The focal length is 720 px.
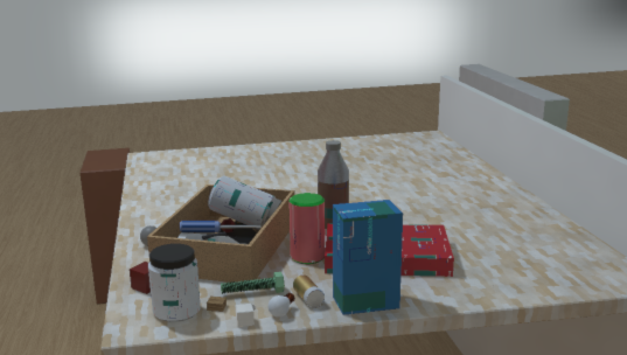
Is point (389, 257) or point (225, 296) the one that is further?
point (225, 296)

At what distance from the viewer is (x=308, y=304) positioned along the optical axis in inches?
46.91

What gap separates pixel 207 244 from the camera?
1273 millimetres

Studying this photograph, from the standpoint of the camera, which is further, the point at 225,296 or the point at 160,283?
the point at 225,296

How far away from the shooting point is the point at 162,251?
3.777 feet

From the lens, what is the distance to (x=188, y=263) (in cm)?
113.3

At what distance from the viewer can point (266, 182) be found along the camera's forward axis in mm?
1812

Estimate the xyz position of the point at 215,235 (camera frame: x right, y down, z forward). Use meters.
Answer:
(-0.185, 0.109, 1.350)

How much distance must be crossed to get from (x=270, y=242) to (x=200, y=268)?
0.152m

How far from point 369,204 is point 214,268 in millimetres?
313

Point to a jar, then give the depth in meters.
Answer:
(174, 283), 1.124 meters

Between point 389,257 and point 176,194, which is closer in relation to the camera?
point 389,257

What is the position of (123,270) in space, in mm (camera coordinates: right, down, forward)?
(-360, 176, 1335)

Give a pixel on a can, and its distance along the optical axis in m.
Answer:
[307, 228], 1.331 m

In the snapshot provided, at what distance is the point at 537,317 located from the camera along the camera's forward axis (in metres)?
1.213

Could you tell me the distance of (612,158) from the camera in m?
1.409

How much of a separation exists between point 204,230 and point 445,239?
1.489ft

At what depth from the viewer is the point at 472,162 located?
194.4 centimetres

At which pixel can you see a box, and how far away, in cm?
(367, 256), 115.2 cm

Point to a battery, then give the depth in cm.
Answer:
(308, 291), 119.1 cm

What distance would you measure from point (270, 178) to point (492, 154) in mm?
574
